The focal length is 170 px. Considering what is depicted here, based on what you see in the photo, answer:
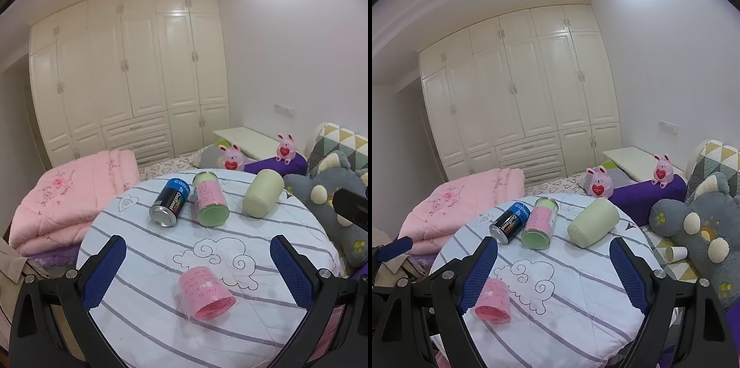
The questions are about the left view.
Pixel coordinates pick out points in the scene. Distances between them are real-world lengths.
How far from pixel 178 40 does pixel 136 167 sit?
1490mm

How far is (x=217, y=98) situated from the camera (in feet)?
6.319

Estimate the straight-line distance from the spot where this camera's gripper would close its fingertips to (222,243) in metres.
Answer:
0.211

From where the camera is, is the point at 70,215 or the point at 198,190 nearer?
the point at 198,190

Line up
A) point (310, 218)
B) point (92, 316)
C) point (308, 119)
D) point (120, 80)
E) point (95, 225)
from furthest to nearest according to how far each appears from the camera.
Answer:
point (120, 80) > point (308, 119) > point (95, 225) > point (310, 218) > point (92, 316)

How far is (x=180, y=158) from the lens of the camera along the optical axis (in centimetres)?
166.2

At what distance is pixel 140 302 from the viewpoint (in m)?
0.229

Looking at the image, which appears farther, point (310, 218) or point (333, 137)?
point (333, 137)

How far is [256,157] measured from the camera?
1147 millimetres

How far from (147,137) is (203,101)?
2.588 ft

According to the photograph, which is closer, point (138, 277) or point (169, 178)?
point (138, 277)

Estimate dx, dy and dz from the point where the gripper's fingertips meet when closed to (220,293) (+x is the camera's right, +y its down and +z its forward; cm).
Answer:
(3.3, 9.9, 5.3)

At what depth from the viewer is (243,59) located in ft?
4.507

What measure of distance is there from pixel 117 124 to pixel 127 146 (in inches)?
11.02

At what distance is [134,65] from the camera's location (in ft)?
4.925

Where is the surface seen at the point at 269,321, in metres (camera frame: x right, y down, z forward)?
(0.117, 0.195, 0.168)

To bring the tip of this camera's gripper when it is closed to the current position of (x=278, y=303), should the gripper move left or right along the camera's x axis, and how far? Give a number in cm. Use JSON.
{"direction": "right", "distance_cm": 12.9}

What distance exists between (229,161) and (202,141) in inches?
57.92

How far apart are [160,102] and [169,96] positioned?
0.116 m

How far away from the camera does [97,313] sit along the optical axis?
0.205m

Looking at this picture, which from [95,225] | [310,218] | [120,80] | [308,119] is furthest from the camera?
[120,80]

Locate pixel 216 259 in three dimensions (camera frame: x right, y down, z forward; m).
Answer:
(0.056, 0.134, 0.288)

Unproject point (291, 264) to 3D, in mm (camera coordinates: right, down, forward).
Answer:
(56, 43, 72)

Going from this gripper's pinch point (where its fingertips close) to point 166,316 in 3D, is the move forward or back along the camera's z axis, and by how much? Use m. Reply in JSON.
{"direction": "forward", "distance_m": 0.075}

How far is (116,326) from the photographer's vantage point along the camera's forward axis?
187 mm

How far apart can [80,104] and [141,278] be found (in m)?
1.949

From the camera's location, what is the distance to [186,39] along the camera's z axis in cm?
146.7
